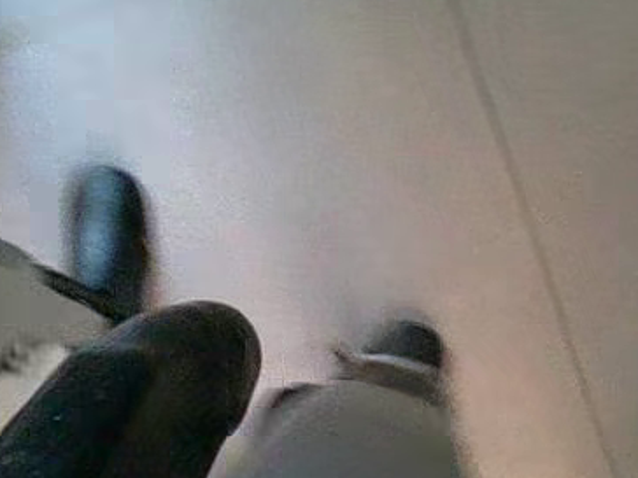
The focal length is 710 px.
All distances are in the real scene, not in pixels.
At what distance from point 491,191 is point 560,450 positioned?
240mm

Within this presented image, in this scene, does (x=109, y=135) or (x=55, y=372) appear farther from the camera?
(x=109, y=135)

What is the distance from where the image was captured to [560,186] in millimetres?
584

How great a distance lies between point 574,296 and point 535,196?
3.64 inches

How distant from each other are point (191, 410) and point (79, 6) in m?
0.630

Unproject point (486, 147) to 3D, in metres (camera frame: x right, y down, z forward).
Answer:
(0.141, -0.076, 0.592)

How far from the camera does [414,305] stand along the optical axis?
24.32 inches

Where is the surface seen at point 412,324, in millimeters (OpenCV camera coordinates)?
(83, 76, 617)

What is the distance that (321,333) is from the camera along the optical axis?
2.084ft

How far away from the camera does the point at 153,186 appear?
2.138 ft

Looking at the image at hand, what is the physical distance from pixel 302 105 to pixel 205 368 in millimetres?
541

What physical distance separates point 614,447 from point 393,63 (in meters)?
0.385

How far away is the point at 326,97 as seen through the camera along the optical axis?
611 millimetres

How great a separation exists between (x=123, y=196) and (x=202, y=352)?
0.580 metres

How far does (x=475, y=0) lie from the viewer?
0.580 metres

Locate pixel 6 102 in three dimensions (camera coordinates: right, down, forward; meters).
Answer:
(-0.274, -0.119, 0.667)

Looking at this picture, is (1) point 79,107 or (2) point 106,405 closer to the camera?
(2) point 106,405

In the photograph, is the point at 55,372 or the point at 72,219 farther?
the point at 72,219

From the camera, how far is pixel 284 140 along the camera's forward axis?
62.4 cm

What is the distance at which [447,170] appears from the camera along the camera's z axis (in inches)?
23.62

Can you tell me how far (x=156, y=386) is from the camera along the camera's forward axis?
0.251ft
